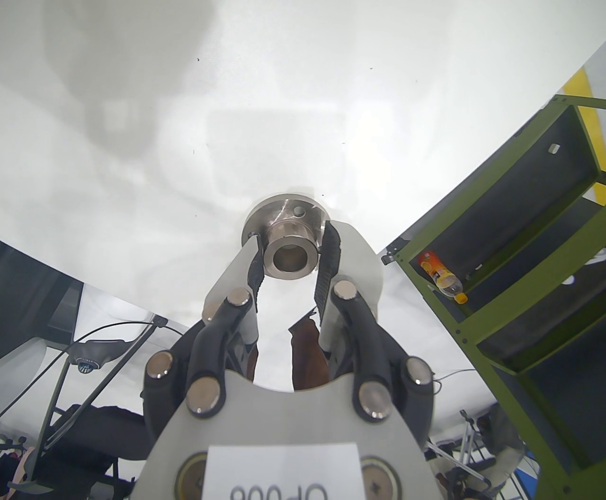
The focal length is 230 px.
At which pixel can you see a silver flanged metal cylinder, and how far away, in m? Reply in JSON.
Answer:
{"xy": [286, 218], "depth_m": 0.127}

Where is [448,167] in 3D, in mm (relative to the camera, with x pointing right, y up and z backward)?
(88, 43, -125)

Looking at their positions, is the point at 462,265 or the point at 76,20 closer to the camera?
the point at 76,20

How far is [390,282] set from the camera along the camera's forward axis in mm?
1022

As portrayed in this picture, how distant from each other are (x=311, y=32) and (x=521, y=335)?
2.861 feet

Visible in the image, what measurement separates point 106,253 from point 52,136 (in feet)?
0.226

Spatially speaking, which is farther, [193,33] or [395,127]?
[395,127]

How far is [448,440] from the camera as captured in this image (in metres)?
2.153

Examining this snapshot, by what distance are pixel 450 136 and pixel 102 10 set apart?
6.67 inches

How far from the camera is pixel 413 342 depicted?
1.271 metres

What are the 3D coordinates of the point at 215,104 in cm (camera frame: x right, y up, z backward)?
(-3.6, 6.3, -10.2)

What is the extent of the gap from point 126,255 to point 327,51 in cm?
15.8

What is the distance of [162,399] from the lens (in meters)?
0.060

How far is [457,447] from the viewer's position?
2.090m

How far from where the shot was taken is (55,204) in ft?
0.396

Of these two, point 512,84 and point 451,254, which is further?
point 451,254

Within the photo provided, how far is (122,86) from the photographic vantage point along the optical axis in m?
0.095

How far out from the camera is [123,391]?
122.5cm
